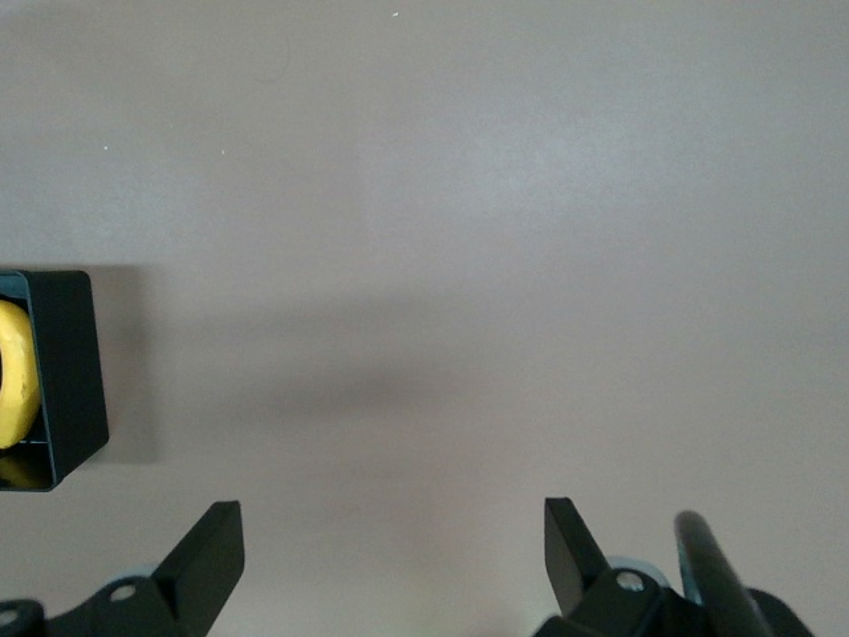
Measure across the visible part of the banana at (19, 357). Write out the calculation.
Real size: about 15.0 cm
Edge pixels: (19, 308), (19, 441)
Size in the image = 441 - 308 = 133 px
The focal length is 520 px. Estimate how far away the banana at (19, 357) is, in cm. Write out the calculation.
Depth = focal length * real size / size in the image = 520 * 15.0 / 133 = 58.6 cm
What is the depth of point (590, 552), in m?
0.117
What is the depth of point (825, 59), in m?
0.521
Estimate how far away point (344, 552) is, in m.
0.656
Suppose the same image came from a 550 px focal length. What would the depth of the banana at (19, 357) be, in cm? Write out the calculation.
Depth = focal length * real size / size in the image = 550 * 15.0 / 133 = 62.0 cm
